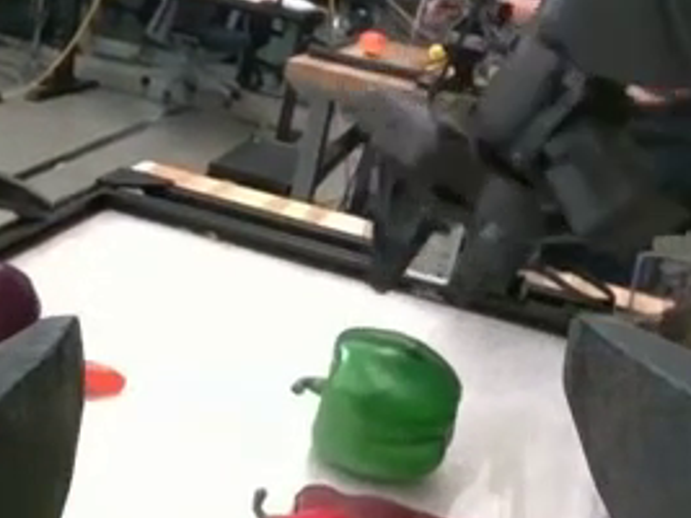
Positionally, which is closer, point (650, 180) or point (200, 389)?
point (650, 180)

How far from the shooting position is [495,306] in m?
0.753

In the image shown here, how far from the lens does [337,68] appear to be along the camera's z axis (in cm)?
206.2

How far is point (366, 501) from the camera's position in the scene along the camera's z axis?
0.400 m

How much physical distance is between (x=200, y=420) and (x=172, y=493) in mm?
70

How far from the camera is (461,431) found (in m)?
0.557

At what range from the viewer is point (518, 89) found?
0.397 meters

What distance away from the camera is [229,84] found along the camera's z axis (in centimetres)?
508.5

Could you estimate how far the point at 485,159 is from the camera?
394 millimetres

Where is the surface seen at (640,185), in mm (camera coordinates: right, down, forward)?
(131, -34, 393)

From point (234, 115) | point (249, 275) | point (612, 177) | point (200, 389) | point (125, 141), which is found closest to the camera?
point (612, 177)

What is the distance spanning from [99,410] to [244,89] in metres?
4.769

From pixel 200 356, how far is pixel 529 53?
29.9 cm

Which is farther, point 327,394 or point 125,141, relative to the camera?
point 125,141

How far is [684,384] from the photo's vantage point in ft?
0.288

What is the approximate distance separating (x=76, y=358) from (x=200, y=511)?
34.2 centimetres

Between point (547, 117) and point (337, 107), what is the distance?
1.779 metres

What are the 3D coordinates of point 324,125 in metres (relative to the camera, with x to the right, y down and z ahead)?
(-0.059, -0.344, 2.147)

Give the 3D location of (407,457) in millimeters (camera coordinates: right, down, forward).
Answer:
(31, 105, 460)

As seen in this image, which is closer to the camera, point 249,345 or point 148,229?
point 249,345

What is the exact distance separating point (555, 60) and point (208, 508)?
272mm

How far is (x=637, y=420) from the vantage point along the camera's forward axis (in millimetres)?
95

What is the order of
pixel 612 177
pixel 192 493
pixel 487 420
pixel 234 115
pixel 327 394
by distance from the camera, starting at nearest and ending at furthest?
pixel 612 177
pixel 192 493
pixel 327 394
pixel 487 420
pixel 234 115
